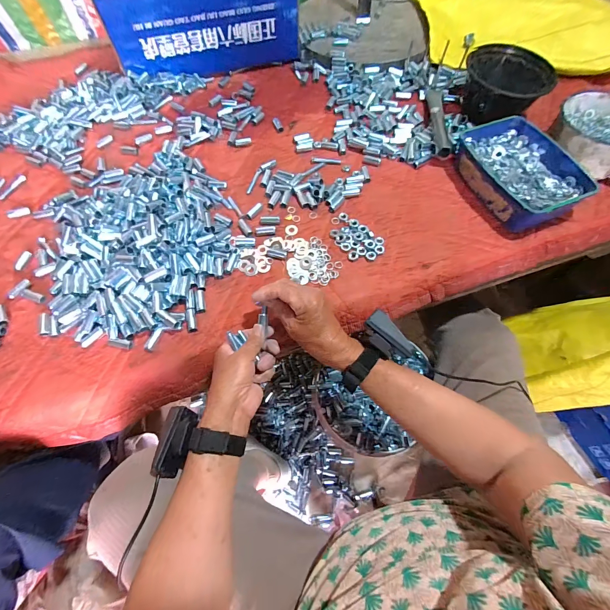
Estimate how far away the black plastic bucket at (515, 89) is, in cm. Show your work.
Opposite edges: (464, 84), (555, 84)
Physical span ≈ 18.0 cm
Span in the image = 555 − 464 = 91 px
Focal length ≈ 320 px
Distance from the camera = focal length × physical span / span in the image = 320 × 18.0 / 91 = 63.3 cm
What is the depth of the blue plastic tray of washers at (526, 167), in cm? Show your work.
Opposite edges: (478, 125), (560, 217)
Physical span ≈ 21.6 cm
Span in the image = √((560 − 478)² + (217 − 125)²) = 123 px
Distance from the camera = focal length × physical span / span in the image = 320 × 21.6 / 123 = 56.2 cm
